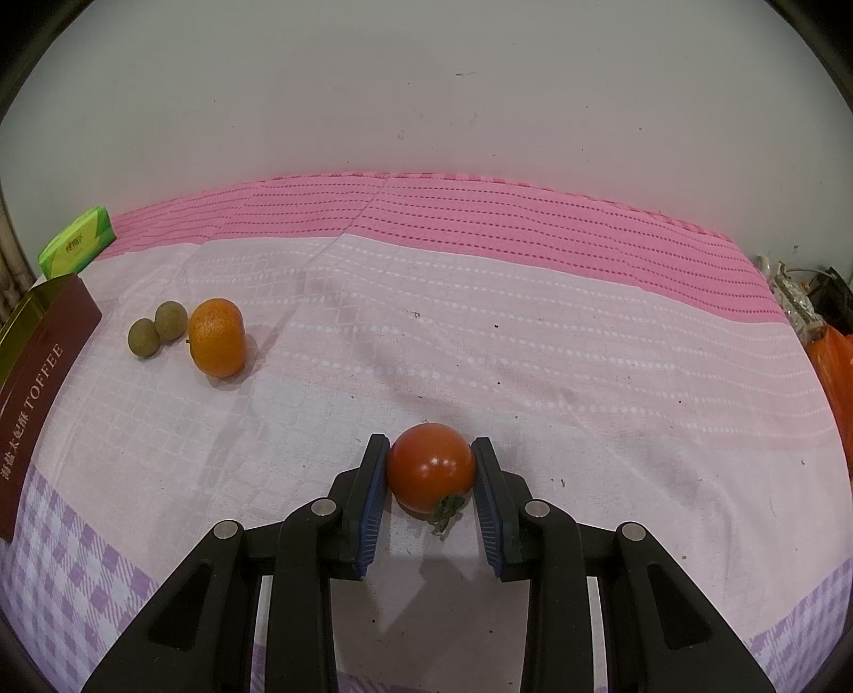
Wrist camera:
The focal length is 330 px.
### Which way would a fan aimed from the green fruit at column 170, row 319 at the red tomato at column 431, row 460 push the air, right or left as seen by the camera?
right

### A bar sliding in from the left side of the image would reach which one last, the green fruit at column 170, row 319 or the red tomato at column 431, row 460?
the red tomato

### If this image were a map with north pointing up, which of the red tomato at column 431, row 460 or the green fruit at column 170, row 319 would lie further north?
the green fruit

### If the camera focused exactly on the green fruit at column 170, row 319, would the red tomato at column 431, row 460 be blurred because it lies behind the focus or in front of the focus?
in front of the focus

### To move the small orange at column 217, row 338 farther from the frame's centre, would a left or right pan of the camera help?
right

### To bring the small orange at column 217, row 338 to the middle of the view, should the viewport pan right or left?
left

